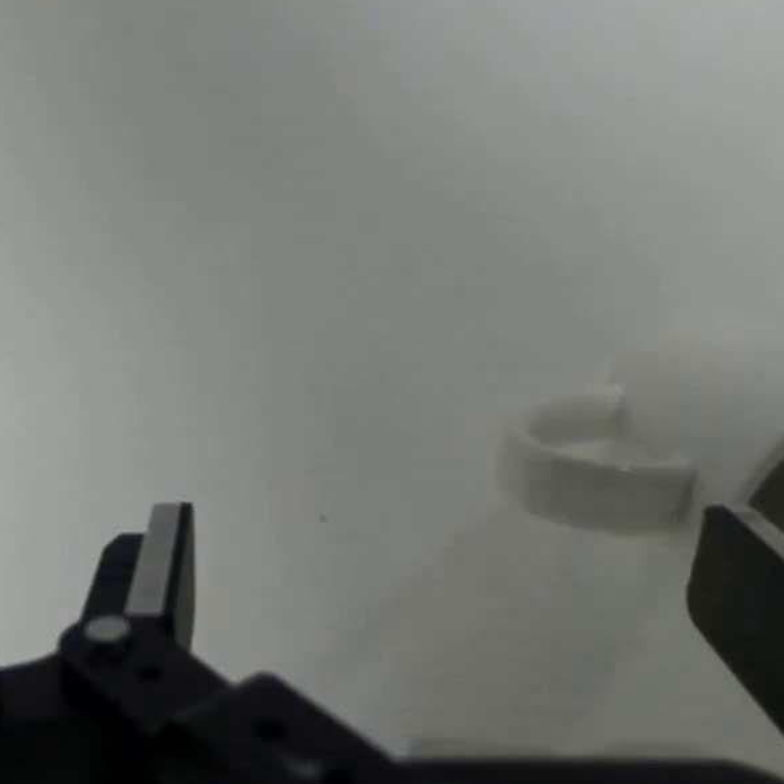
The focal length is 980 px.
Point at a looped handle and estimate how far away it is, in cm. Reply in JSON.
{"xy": [601, 497], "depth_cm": 29.3}
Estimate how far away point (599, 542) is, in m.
0.304
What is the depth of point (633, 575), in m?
0.308
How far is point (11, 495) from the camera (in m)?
0.304
